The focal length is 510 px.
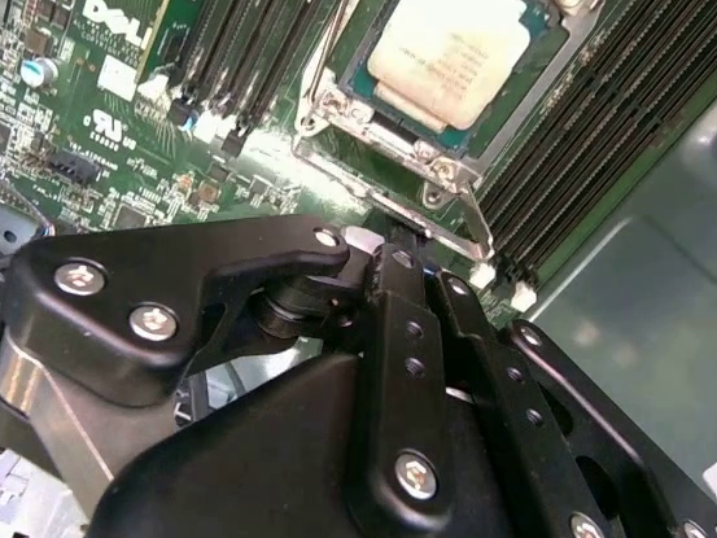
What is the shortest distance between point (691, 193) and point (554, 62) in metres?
0.065

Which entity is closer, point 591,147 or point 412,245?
point 412,245

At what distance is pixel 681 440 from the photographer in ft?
0.445

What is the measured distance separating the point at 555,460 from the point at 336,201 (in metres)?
0.145

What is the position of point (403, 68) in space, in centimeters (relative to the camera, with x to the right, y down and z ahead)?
(1.5, -6.8, 17.1)

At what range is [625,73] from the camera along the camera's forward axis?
17.5 centimetres

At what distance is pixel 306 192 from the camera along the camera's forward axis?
204 mm

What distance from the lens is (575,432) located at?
0.103 metres

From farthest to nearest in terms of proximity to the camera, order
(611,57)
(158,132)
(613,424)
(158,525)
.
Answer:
(158,132) > (611,57) > (613,424) > (158,525)

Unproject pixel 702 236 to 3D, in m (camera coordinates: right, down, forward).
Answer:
(0.109, -0.010, 0.160)

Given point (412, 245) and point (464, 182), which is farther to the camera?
point (464, 182)

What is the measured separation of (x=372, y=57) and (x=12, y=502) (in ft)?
0.680

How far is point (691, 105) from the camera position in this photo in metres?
0.181

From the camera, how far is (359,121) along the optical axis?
184mm

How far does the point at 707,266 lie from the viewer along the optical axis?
0.154 meters

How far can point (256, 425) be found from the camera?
67 millimetres

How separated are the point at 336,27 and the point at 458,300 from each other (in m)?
0.105

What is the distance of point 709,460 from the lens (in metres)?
0.126

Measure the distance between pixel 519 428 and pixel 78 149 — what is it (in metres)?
0.193

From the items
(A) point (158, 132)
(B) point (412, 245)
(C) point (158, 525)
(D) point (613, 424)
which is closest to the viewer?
(C) point (158, 525)

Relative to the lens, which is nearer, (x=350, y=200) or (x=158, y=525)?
(x=158, y=525)

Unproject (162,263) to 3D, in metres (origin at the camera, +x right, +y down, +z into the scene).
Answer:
(-0.031, -0.001, 0.081)
